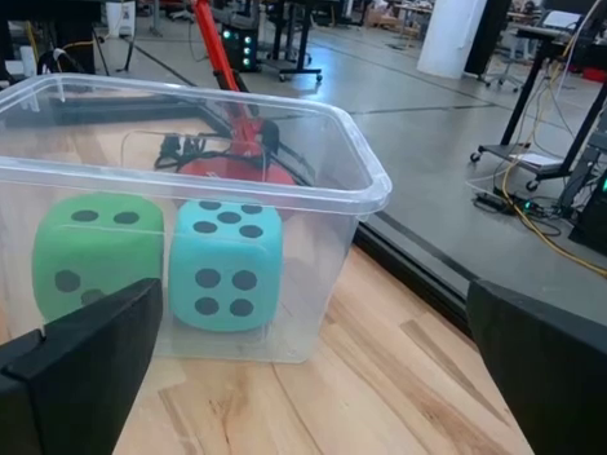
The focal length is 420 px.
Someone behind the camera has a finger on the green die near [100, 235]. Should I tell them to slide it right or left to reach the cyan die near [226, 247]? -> right
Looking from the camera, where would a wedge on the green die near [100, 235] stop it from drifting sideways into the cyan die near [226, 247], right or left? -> right
